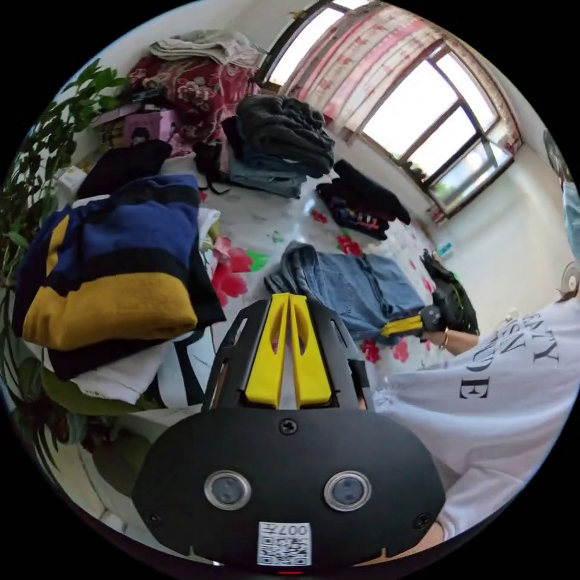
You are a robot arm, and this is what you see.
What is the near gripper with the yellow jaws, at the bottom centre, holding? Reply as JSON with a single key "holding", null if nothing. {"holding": null}
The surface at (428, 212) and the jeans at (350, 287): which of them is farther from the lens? the surface at (428, 212)
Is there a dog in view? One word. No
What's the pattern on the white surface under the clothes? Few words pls red flowers with green leaves
